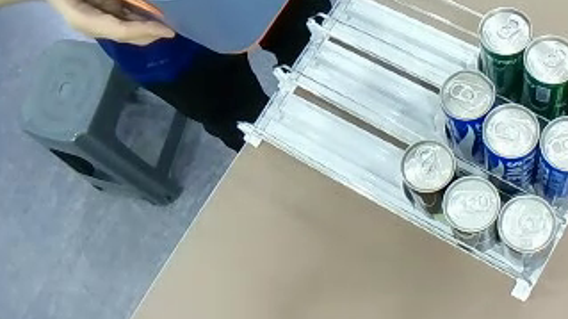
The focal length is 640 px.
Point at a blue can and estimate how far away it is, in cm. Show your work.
Pixel: (510, 125)
Edges: (485, 147), (536, 147)
Size in pixels = 536 - 485 = 51 px
True size ≈ 4.6 cm
Depth = focal length · true size / size in pixels = 640 · 4.6 / 51 = 57.7 cm
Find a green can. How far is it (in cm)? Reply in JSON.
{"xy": [549, 57], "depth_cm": 57.7}
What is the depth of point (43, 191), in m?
1.854
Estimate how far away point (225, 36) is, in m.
0.483
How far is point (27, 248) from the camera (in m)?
1.800
